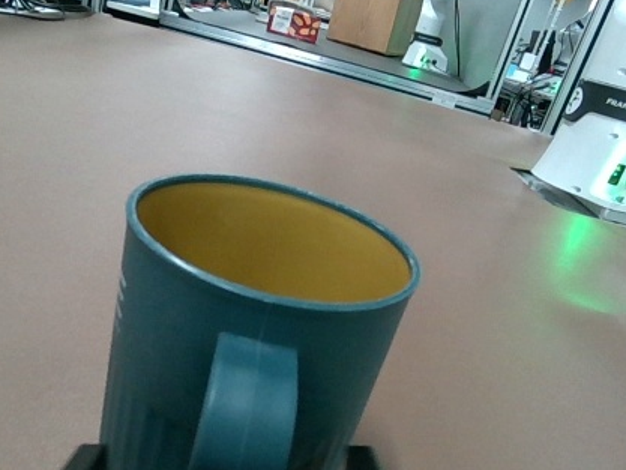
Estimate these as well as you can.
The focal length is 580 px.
Distance from camera to the cup near (260, 316): does it exceed 20 cm? It may not be in the frame, in which case answer "n/a".
no

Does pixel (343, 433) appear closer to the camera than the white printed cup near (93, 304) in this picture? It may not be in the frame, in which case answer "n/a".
n/a

